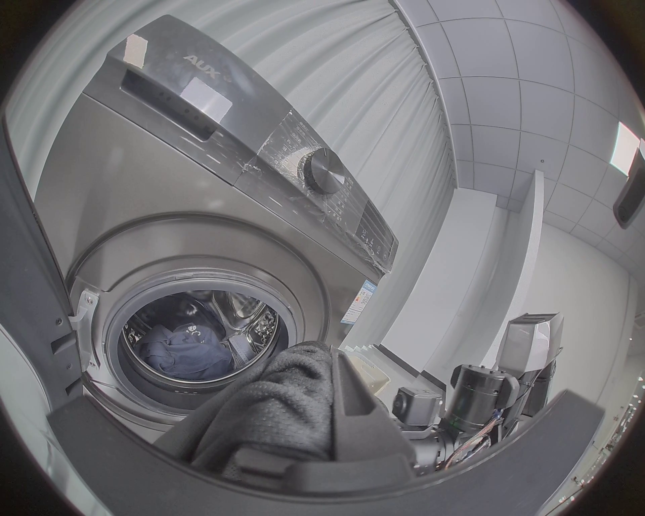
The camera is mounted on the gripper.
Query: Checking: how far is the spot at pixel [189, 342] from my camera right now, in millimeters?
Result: 358 mm
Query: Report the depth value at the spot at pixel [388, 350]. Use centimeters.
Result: 217.6 cm
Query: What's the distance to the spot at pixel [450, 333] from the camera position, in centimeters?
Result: 187.1 cm
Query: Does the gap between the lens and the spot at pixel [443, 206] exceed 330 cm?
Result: no
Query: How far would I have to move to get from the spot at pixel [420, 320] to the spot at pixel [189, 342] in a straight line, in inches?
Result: 98.1 in
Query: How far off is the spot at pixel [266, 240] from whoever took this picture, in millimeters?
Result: 215 mm
